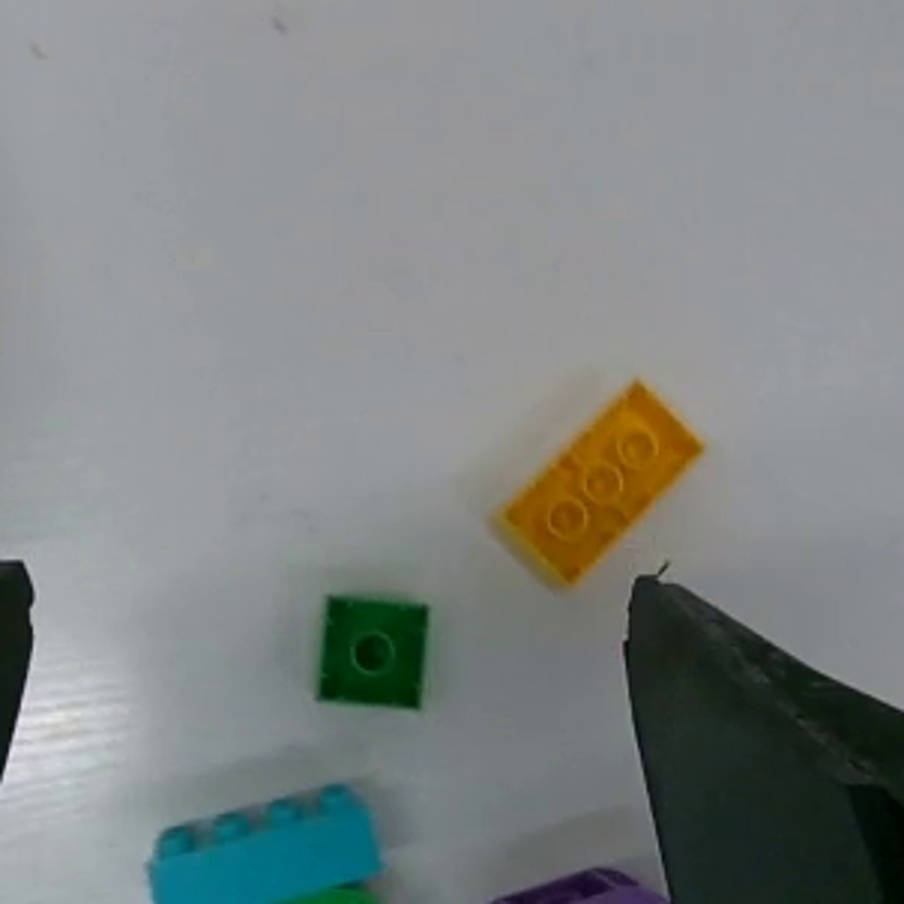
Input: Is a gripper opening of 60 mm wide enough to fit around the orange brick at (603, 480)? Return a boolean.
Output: true
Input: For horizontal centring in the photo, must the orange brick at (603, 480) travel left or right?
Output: left
